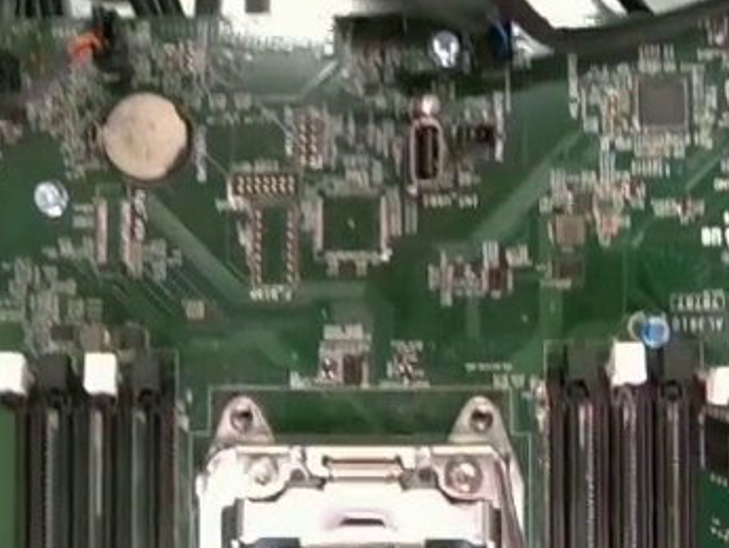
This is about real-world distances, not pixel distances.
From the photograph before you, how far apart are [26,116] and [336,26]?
0.078 m

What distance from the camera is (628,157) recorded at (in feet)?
0.661

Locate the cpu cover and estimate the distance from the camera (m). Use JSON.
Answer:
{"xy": [359, 471], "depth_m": 0.192}

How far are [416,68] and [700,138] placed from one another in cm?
7.0

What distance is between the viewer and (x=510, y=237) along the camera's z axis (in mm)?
200

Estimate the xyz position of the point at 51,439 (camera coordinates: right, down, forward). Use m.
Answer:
(-0.073, 0.039, 0.192)

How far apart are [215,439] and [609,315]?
0.097 metres

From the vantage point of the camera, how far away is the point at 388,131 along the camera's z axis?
0.654 feet

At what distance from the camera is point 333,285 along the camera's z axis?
0.651ft

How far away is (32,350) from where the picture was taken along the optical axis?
19.5 cm

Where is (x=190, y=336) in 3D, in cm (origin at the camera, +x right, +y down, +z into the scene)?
(-4.1, 1.5, 19.7)

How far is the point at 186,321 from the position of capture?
0.197 metres

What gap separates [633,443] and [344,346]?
7.0 centimetres

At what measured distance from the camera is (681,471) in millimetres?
196

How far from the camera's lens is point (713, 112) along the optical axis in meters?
0.203
